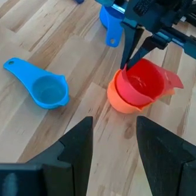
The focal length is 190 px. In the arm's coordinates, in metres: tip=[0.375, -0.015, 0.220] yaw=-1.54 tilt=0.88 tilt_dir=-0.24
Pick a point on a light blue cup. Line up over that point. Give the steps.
Light blue cup: pixel (47, 92)
Going straight down, the gripper lands at: (63, 168)
Offset right in the picture ≈ -0.041 m
Offset up in the picture ≈ 0.125 m
Picture right, in the arm's axes = (cos(yaw), sin(yaw)) = (cos(-1.54), sin(-1.54)) = (0.031, -1.000)
Picture up, in the arm's axes = (-sin(yaw), cos(yaw)) = (1.000, 0.031)
Move = offset right × picture right + offset up × picture up = -0.041 × (0.031, -1.000) + 0.125 × (1.000, 0.031) = (0.124, 0.045) m
Target = tip + move = (0.375, -0.015) + (0.124, 0.045) = (0.499, 0.030) m
Distance to move = √(0.124² + 0.045²) = 0.132 m
Lined up before the move (within 0.02 m)? 0.132 ≥ 0.02, so no
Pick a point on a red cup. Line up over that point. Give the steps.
Red cup: pixel (144, 83)
Going straight down, the gripper lands at: (63, 168)
Offset right in the picture ≈ 0.128 m
Offset up in the picture ≈ 0.144 m
Picture right, in the arm's axes = (cos(yaw), sin(yaw)) = (cos(-1.54), sin(-1.54)) = (0.031, -1.000)
Picture up, in the arm's axes = (-sin(yaw), cos(yaw)) = (1.000, 0.031)
Move = offset right × picture right + offset up × picture up = 0.128 × (0.031, -1.000) + 0.144 × (1.000, 0.031) = (0.148, -0.124) m
Target = tip + move = (0.375, -0.015) + (0.148, -0.124) = (0.523, -0.139) m
Distance to move = √(0.148² + (-0.124)²) = 0.193 m
Lined up before the move (within 0.02 m)? 0.193 ≥ 0.02, so no
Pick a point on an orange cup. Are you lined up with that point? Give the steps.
Orange cup: pixel (117, 100)
Going straight down, the gripper lands at: (63, 168)
Offset right in the picture ≈ 0.079 m
Offset up in the picture ≈ 0.110 m
Picture right, in the arm's axes = (cos(yaw), sin(yaw)) = (cos(-1.54), sin(-1.54)) = (0.031, -1.000)
Picture up, in the arm's axes = (-sin(yaw), cos(yaw)) = (1.000, 0.031)
Move = offset right × picture right + offset up × picture up = 0.079 × (0.031, -1.000) + 0.110 × (1.000, 0.031) = (0.112, -0.076) m
Target = tip + move = (0.375, -0.015) + (0.112, -0.076) = (0.487, -0.091) m
Distance to move = √(0.112² + (-0.076)²) = 0.135 m
Lined up (within 0.02 m)? 0.135 ≥ 0.02, so no
